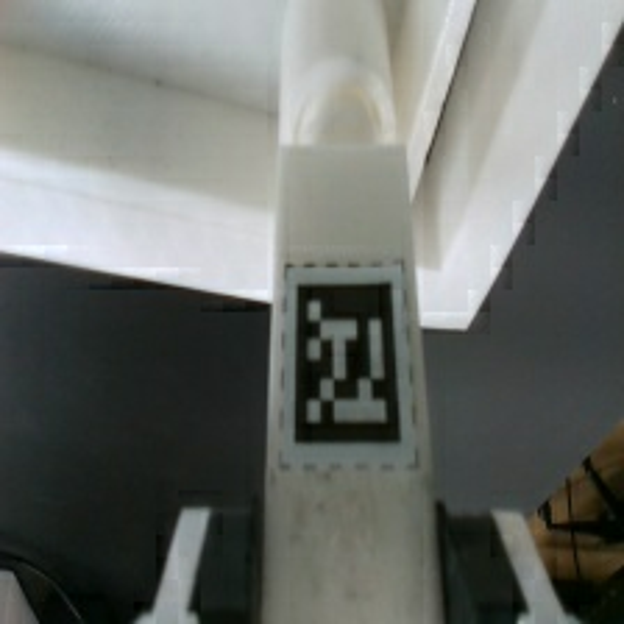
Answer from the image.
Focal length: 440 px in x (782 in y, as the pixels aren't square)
Input: How far does the slab seen at <168, 171> lie from the point of view of this shot? Round it. Spell it out.
Output: thirteen centimetres
Input: Which has more distance from the camera: the surface at <608, 530> or the leg seen at <349, 363>?
Output: the surface at <608, 530>
Input: the surface at <344, 408> further than 20 centimetres from cam
Output: no
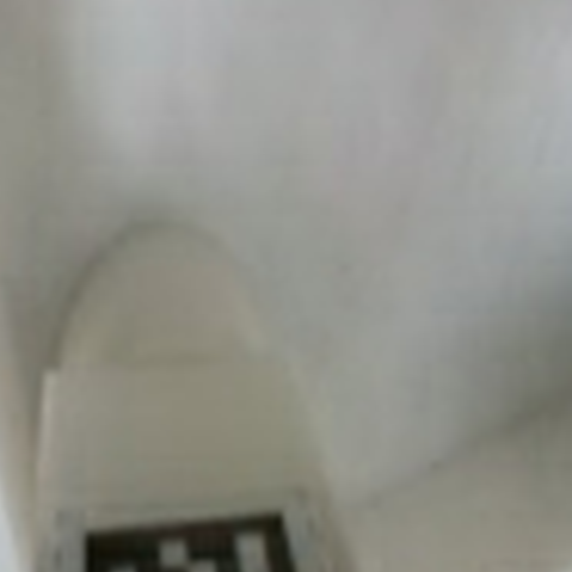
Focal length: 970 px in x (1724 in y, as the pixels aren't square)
Input: How far does the white slab seen at <433, 46> lie from the point of view of this shot? Round it. Spell it out.
Output: thirteen centimetres
Input: the surface at <519, 249> further than 18 centimetres from cam
Output: no
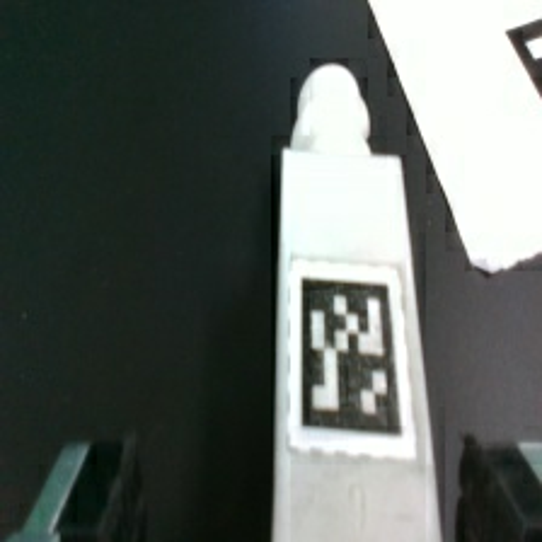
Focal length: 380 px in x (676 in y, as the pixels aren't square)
Input: How far does the loose leg seen at <339, 303> lie from the point of view of this shot? Round it. Spell it out.
Output: nine centimetres
Input: the surface at <170, 209> further than 20 centimetres from cam
Output: no
